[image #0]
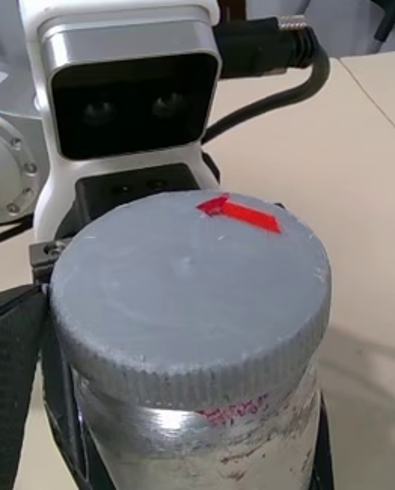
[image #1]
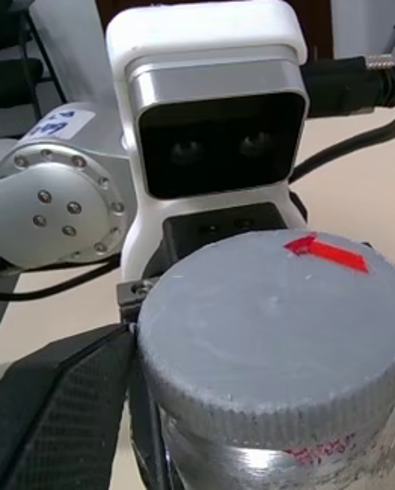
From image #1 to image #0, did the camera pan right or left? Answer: Right.
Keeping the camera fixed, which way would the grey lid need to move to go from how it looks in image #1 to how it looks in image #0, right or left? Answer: Left.
